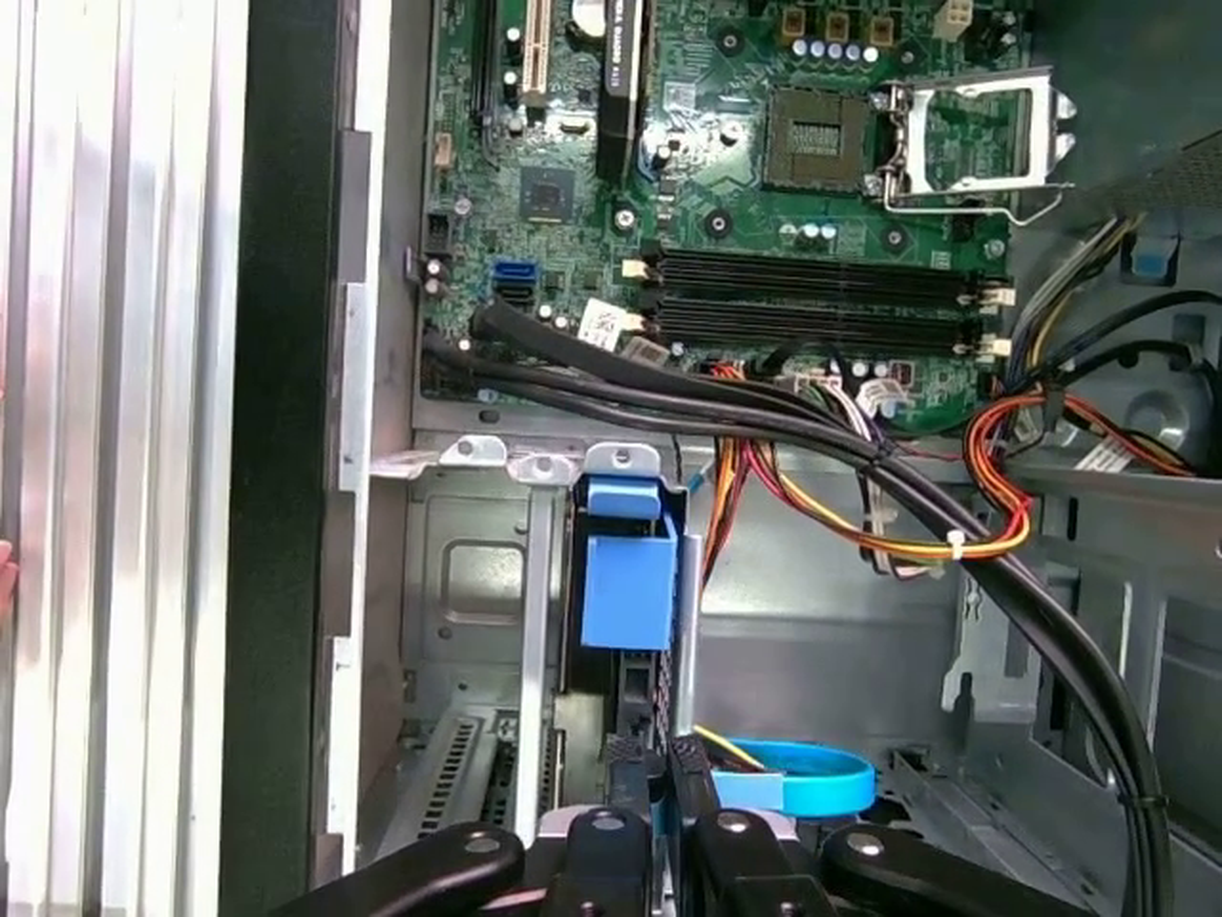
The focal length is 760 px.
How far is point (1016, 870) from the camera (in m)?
0.25
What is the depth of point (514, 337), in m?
0.25
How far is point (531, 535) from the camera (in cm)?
17.9
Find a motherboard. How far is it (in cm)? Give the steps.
Pixel: (659, 170)
Edge pixels: (428, 176), (1007, 217)
Size in the image = sqrt((1007 - 428)^2 + (217 - 176)^2) = 580 px
Real size: about 24.4 cm
Depth = focal length * real size / size in the image = 760 * 24.4 / 580 = 32.0 cm
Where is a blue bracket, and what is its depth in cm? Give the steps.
Pixel: (631, 572)
Edge pixels: (627, 648), (634, 478)
Size in the image = sqrt((634 - 627)^2 + (648 - 478)^2) = 170 px
Real size: about 4.0 cm
Depth = focal length * real size / size in the image = 760 * 4.0 / 170 = 17.9 cm
